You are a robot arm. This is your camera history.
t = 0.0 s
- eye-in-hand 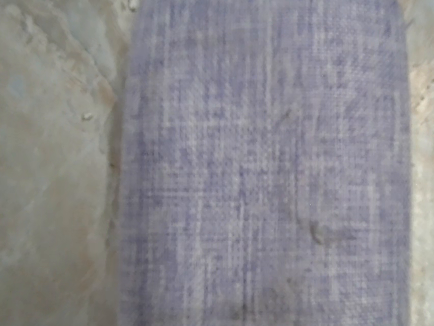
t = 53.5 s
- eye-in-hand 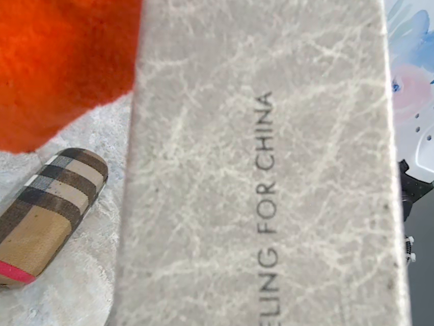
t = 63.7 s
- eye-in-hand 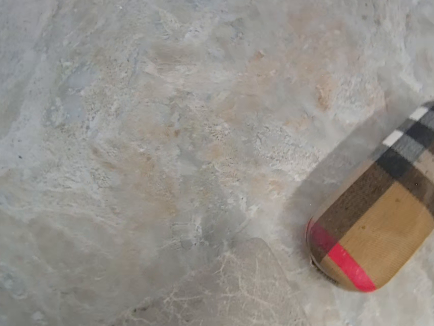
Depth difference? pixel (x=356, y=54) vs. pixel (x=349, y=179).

7.9cm

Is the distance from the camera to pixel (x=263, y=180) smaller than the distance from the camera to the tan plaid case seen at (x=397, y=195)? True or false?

False

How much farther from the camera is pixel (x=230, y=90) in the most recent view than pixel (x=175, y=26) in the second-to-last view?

17.9cm

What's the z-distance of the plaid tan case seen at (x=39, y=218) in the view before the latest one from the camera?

35.4cm

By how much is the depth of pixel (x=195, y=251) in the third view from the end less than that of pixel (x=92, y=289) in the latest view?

14.1cm

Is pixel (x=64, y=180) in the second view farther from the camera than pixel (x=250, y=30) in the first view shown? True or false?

True

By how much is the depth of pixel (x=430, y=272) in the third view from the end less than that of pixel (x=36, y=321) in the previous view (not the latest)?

23.7cm

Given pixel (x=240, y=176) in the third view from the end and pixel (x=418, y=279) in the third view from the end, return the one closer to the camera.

Pixel (x=240, y=176) in the third view from the end

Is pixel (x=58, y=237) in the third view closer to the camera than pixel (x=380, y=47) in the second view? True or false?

False

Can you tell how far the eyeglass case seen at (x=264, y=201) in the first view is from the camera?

7.0cm

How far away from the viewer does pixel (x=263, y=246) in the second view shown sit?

7.2cm

